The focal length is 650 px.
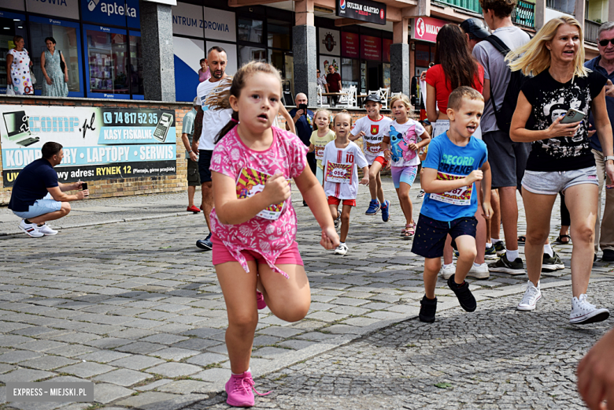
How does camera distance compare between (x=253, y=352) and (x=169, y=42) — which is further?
(x=169, y=42)

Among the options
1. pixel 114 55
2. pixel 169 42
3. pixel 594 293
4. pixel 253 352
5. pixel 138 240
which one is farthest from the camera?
pixel 114 55

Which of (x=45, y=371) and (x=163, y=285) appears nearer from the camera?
(x=45, y=371)

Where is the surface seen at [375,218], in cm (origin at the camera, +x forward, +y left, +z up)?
(1098, -115, -22)

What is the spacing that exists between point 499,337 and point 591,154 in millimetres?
1558

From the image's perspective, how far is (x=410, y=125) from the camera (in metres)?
9.12

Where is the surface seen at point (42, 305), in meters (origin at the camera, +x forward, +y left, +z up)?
(5.32, 2.15, -0.82)

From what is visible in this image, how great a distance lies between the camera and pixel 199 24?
22.0 m

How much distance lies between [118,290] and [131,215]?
6239 millimetres

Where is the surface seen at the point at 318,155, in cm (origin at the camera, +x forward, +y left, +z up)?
(1045, -18, 78)

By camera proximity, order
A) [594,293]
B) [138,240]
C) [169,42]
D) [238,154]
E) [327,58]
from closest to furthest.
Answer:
[238,154] → [594,293] → [138,240] → [169,42] → [327,58]

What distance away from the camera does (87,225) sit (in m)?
10.7

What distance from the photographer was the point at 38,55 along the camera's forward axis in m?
18.0

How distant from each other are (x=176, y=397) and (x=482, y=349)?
5.93ft

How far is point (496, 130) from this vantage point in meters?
6.11

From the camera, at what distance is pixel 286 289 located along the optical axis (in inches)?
125

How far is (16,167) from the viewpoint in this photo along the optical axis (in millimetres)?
12742

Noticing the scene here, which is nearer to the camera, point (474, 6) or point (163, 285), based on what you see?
point (163, 285)

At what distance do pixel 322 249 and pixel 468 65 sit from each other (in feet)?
9.99

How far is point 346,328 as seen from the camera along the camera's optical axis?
443 centimetres

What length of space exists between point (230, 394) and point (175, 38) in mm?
19412

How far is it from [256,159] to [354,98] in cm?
2348

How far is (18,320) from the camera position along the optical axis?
485 centimetres
